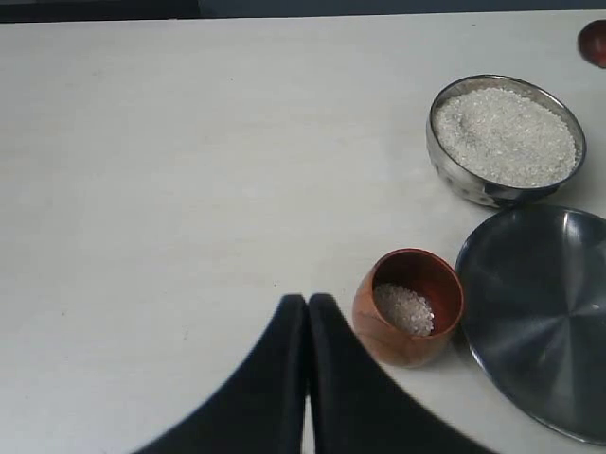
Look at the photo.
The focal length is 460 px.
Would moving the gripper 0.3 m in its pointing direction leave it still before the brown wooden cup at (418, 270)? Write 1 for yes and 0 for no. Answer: 0
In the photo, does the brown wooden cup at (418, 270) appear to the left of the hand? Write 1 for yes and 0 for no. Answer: 0
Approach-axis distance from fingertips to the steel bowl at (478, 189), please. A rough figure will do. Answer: Approx. 0.28 m.
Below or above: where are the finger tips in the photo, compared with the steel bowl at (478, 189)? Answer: Below.
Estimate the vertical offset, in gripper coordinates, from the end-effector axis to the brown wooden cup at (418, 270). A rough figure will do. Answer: Down 0.10 m.
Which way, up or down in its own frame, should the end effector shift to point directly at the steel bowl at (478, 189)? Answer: Down.
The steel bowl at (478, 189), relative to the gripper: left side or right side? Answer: Right.
